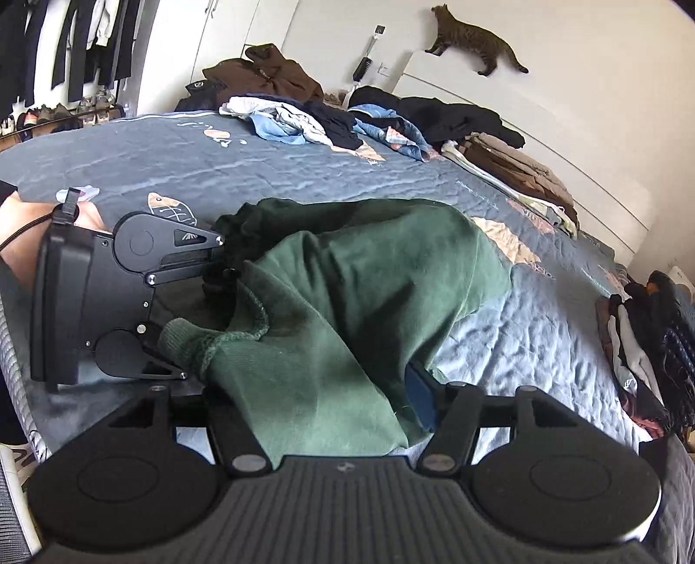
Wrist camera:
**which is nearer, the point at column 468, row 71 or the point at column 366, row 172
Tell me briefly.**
Looks like the point at column 366, row 172.

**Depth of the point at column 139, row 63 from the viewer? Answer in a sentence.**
It's 130.8 centimeters away.

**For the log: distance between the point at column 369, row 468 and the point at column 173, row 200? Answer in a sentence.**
It comes to 46.8 centimeters.

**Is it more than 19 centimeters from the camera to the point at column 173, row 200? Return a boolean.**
True

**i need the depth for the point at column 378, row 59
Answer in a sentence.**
I'd say 174.0 centimeters.

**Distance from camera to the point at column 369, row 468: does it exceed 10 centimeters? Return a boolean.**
False

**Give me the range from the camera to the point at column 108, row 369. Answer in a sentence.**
That's 19.4 centimeters.

